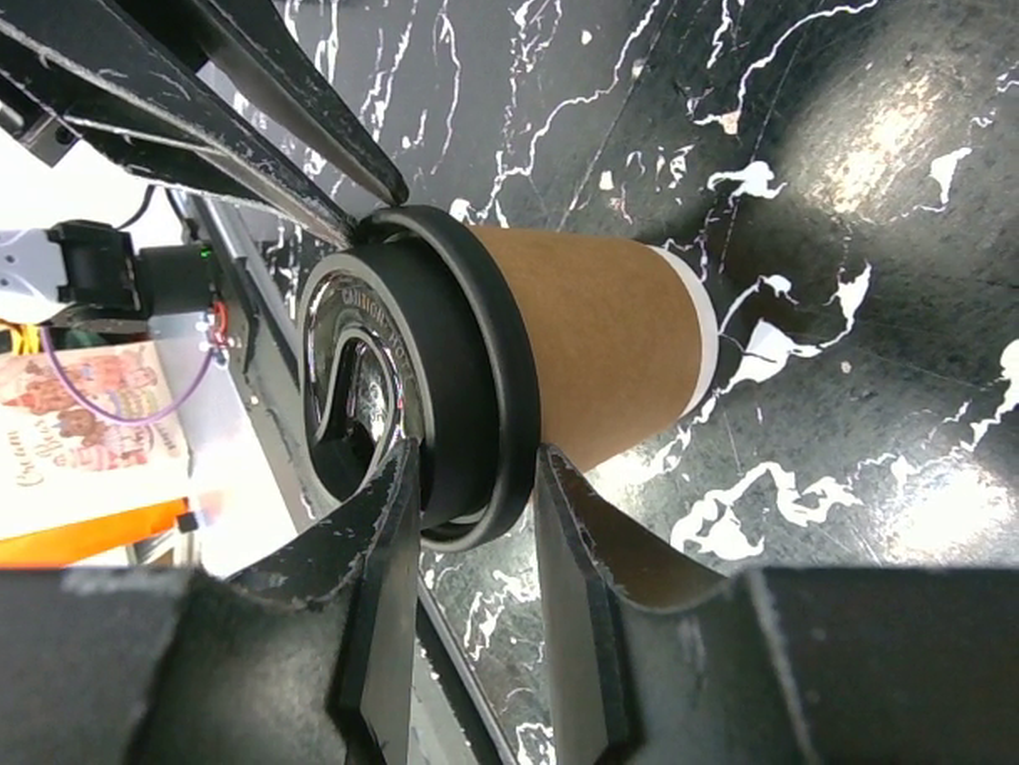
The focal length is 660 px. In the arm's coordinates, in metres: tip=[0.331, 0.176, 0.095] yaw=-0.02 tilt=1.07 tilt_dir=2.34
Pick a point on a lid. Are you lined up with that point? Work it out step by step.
Lid: at (451, 381)
Spot straight below the gripper: (635, 414)
Error right in the image ≈ 0.004 m
Error up in the image ≈ 0.019 m
Image right, in the arm's axes = (cos(yaw), sin(yaw)) = (cos(-0.02), sin(-0.02)) = (1.000, -0.020)
Image up, in the arm's axes = (-sin(yaw), cos(yaw)) = (0.020, 1.000)
Move = error right · image right + error up · image up = 0.004 · (1.000, -0.020) + 0.019 · (0.020, 1.000) = (0.004, 0.019) m
New position = tip + move = (0.331, 0.176) + (0.004, 0.019) = (0.335, 0.195) m
Distance to move = √(0.004² + 0.019²) = 0.019 m
Lined up (within 0.02 m)? 0.019 < 0.02, so yes
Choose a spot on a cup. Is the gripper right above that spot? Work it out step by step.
Cup: at (600, 338)
Spot straight below the gripper: (635, 414)
Error right in the image ≈ 0.005 m, ignoring height (the point only appears left of the landing spot because of the viewpoint)
Error up in the image ≈ 0.024 m
Image right, in the arm's axes = (cos(yaw), sin(yaw)) = (cos(-0.02), sin(-0.02)) = (1.000, -0.020)
Image up, in the arm's axes = (-sin(yaw), cos(yaw)) = (0.020, 1.000)
Move = error right · image right + error up · image up = 0.005 · (1.000, -0.020) + 0.024 · (0.020, 1.000) = (0.005, 0.024) m
New position = tip + move = (0.331, 0.176) + (0.005, 0.024) = (0.336, 0.200) m
Distance to move = √(0.005² + 0.024²) = 0.025 m
Lined up (within 0.02 m)? 0.025 ≥ 0.02, so no
